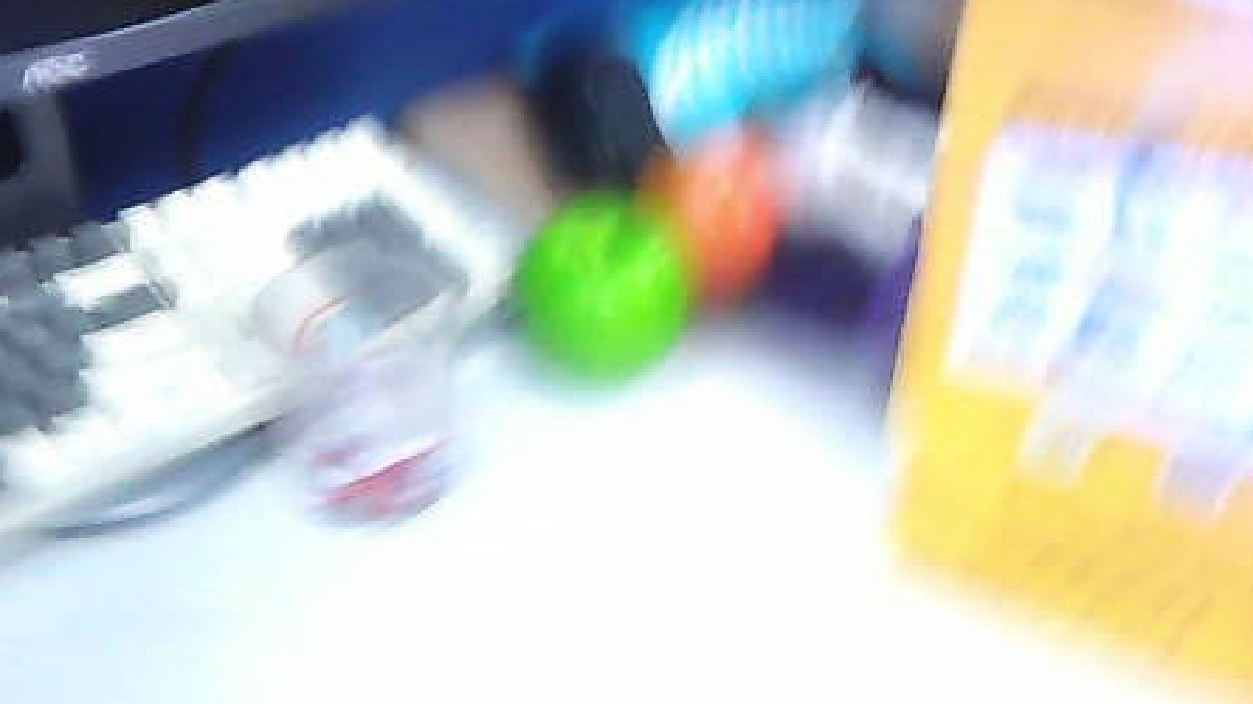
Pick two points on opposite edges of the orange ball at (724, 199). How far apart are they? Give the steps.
True size ≈ 6.7 cm
Opposite edges: (695, 146), (764, 269)
Apparent size = √((764 − 695)² + (269 − 146)²) = 141 px
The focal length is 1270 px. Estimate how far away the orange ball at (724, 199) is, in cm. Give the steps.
Distance from the camera = focal length × true size ÷ apparent size = 1270 × 6.7 ÷ 141 = 60.3 cm
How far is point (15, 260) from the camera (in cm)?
57.2
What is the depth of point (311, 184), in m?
0.625
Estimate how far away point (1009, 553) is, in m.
0.458
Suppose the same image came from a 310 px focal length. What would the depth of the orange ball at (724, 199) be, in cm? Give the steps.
Distance from the camera = focal length × true size ÷ apparent size = 310 × 6.7 ÷ 141 = 14.7 cm
